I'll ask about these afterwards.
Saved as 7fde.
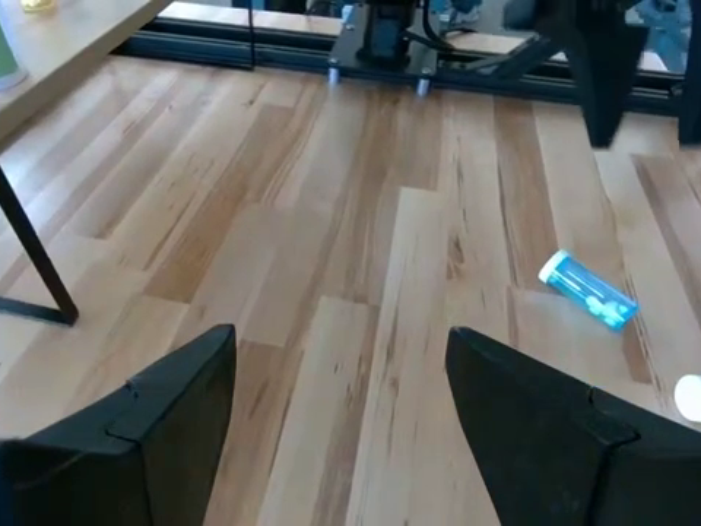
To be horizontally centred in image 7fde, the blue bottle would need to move left.
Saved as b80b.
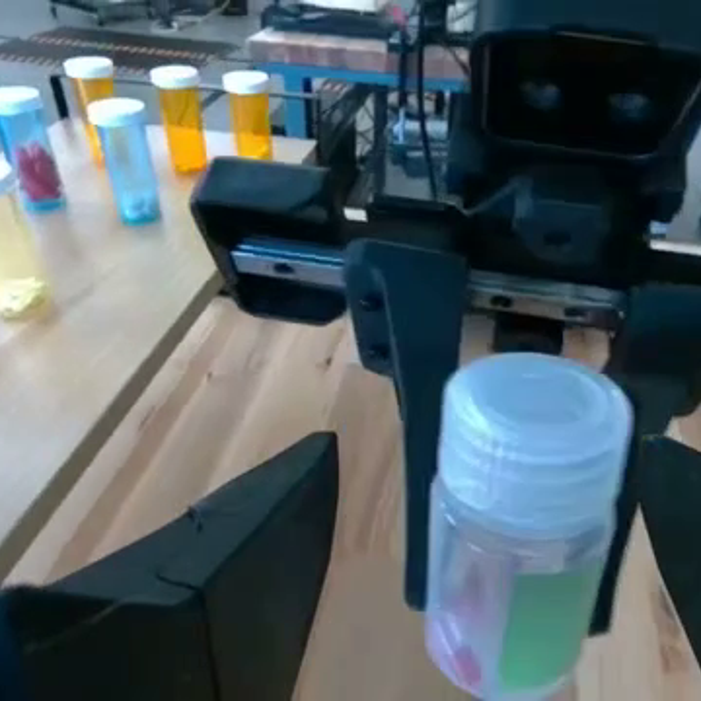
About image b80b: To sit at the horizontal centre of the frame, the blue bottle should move right.
